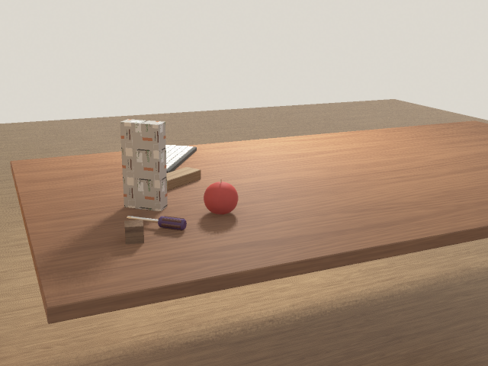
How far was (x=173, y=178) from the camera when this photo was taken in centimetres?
149.5

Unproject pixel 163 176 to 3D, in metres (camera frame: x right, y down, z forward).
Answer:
(-0.184, -0.015, 1.325)

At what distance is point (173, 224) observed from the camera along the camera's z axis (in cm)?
121.0

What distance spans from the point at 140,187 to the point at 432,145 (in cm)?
114.0

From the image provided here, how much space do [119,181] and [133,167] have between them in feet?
0.813

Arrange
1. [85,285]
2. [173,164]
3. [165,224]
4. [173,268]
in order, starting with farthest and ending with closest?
[173,164]
[165,224]
[173,268]
[85,285]

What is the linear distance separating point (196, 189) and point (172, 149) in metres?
0.383

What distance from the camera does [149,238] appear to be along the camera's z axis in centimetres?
117.6

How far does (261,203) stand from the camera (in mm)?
1396

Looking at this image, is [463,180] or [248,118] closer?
[463,180]

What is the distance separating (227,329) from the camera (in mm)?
2043

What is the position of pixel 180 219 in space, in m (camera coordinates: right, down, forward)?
(-0.134, 0.076, 1.213)

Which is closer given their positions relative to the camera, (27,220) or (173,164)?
(27,220)

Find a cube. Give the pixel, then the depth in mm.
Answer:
(134,232), 1140 mm

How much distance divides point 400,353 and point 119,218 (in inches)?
44.27

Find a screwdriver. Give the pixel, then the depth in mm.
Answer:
(165, 222), 1215 mm

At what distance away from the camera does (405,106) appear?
6.783 metres

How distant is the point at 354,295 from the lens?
229.5cm

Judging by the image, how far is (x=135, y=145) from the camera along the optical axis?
1.300m
